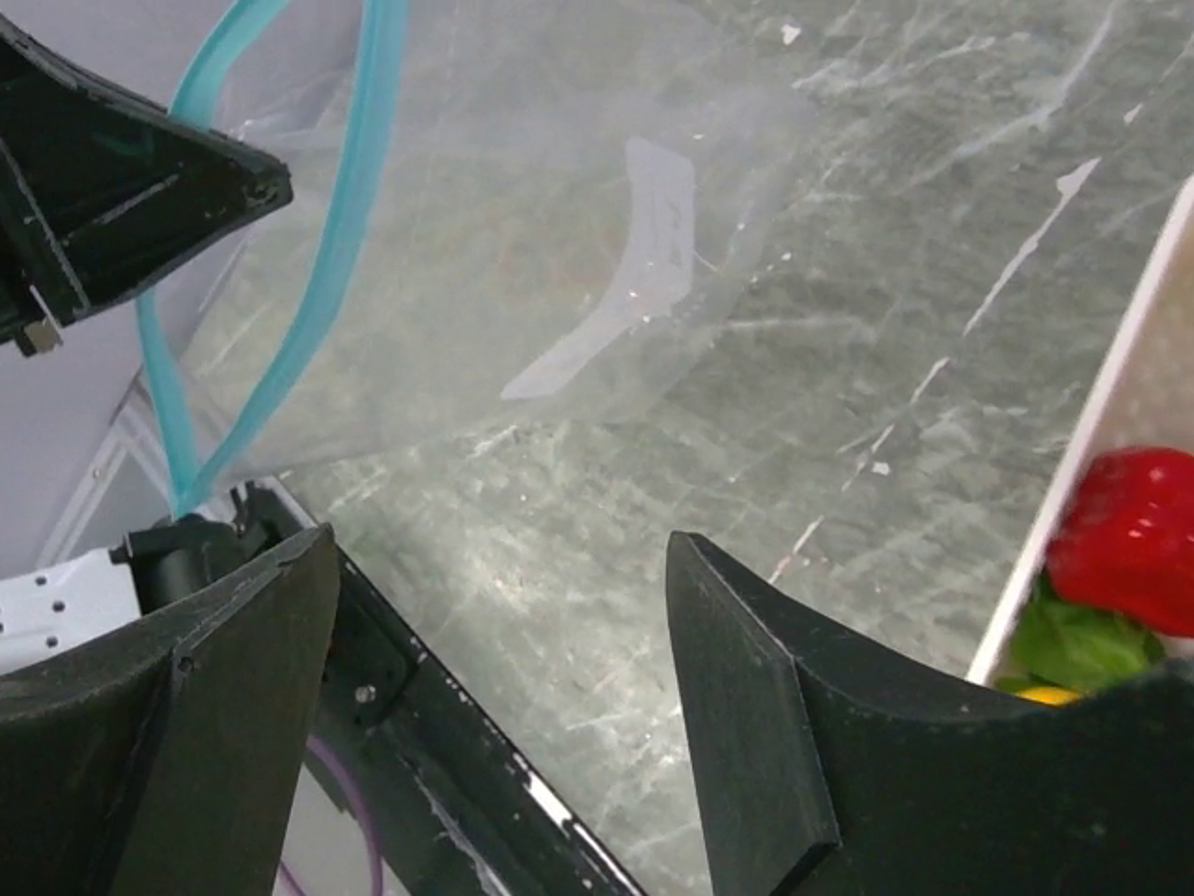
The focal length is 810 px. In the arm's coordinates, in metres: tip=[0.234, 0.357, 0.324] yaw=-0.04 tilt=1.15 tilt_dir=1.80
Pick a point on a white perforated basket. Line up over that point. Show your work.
White perforated basket: pixel (1168, 400)
Where the gripper would land: (839, 591)
Gap right in the image ≈ 0.145 m
Gap up in the image ≈ 0.081 m
Image right, in the arm's axes = (cos(yaw), sin(yaw)) = (cos(-0.04), sin(-0.04)) = (0.999, -0.040)
Image up, in the arm's axes = (-sin(yaw), cos(yaw)) = (0.040, 0.999)
Move = gap right × image right + gap up × image up = 0.145 × (0.999, -0.040) + 0.081 × (0.040, 0.999) = (0.148, 0.075) m
Goal = tip + move = (0.234, 0.357) + (0.148, 0.075) = (0.382, 0.432) m
Distance to move = √(0.148² + 0.075²) = 0.166 m
Already lined up (within 0.02 m)? 0.166 ≥ 0.02, so no
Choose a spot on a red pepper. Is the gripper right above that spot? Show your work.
Red pepper: pixel (1159, 551)
Where the gripper would land: (839, 591)
Gap right in the image ≈ 0.124 m
Gap up in the image ≈ 0.010 m
Image right, in the arm's axes = (cos(yaw), sin(yaw)) = (cos(-0.04), sin(-0.04)) = (0.999, -0.040)
Image up, in the arm's axes = (-sin(yaw), cos(yaw)) = (0.040, 0.999)
Move = gap right × image right + gap up × image up = 0.124 × (0.999, -0.040) + 0.010 × (0.040, 0.999) = (0.124, 0.005) m
Goal = tip + move = (0.234, 0.357) + (0.124, 0.005) = (0.358, 0.362) m
Distance to move = √(0.124² + 0.005²) = 0.124 m
Lined up (within 0.02 m)? 0.124 ≥ 0.02, so no
